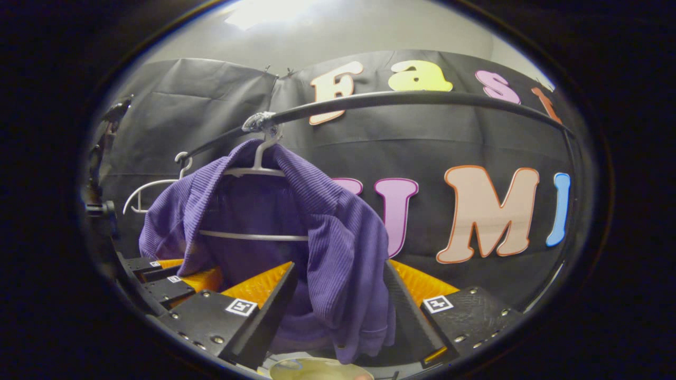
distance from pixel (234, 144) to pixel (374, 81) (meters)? 0.632 m
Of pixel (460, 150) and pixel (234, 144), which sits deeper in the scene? pixel (234, 144)
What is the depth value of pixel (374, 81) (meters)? 0.513 m
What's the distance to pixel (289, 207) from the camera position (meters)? 0.217 m
